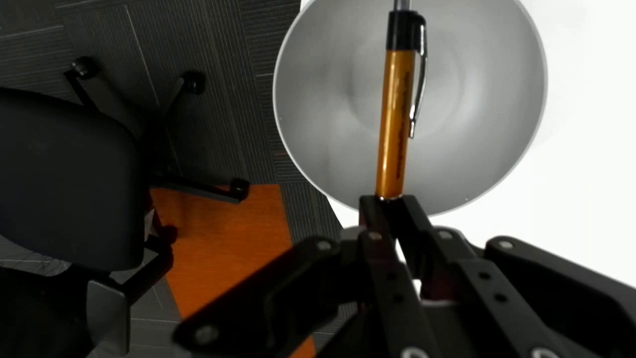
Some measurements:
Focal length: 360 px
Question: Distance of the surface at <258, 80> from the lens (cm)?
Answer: It's 108.5 cm away.

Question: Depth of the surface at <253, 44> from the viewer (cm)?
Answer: The depth is 104.4 cm.

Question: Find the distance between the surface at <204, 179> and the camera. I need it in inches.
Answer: Approximately 50.6 in.

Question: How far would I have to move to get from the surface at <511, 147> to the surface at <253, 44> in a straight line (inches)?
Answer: Straight line: 36.9 in.

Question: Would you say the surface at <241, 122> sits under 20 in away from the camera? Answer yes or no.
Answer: No

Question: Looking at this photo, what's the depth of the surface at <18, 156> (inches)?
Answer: That's 33.2 in.

